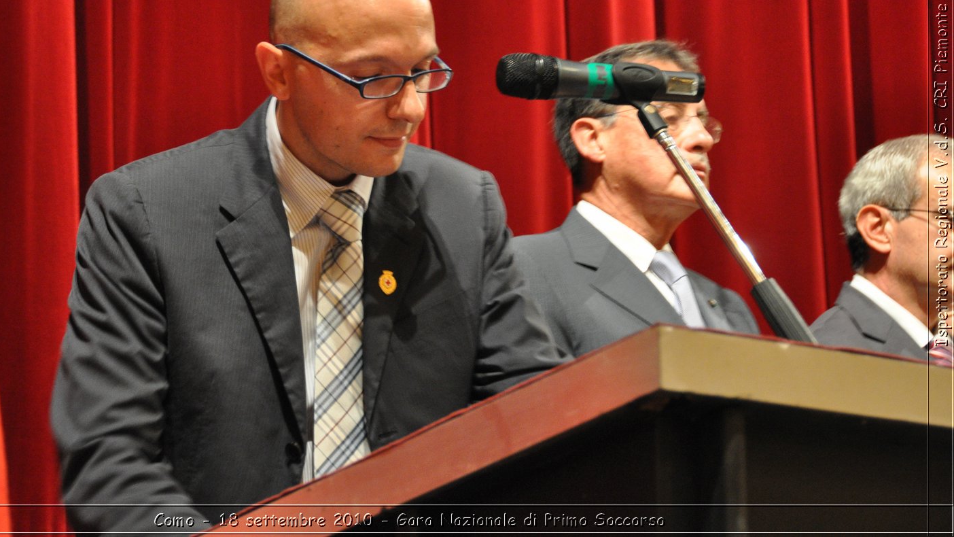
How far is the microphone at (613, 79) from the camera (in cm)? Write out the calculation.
Edge pixels: (495, 74), (705, 87)
Physical size across the line of sight ≈ 19.5 cm
Size in pixels = √((705 − 495)² + (87 − 74)²) = 210 px
Focal length ≈ 2790 px
Distance = focal length × physical size ÷ size in pixels = 2790 × 19.5 ÷ 210 = 259.1 cm
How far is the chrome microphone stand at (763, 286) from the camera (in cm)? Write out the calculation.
Edge pixels: (632, 103), (800, 341)
Physical size across the line of sight ≈ 26.4 cm
Size in pixels = √((800 − 632)² + (341 − 103)²) = 291 px
Distance = focal length × physical size ÷ size in pixels = 2790 × 26.4 ÷ 291 = 253.1 cm
